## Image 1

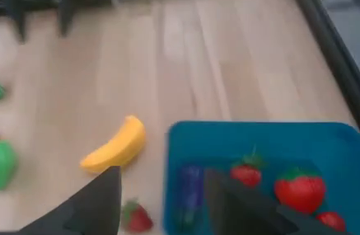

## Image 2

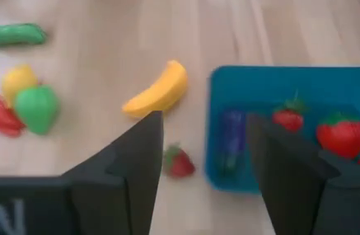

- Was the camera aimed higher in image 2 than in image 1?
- No.
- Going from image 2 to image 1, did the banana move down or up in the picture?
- Down.
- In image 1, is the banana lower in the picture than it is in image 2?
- Yes.
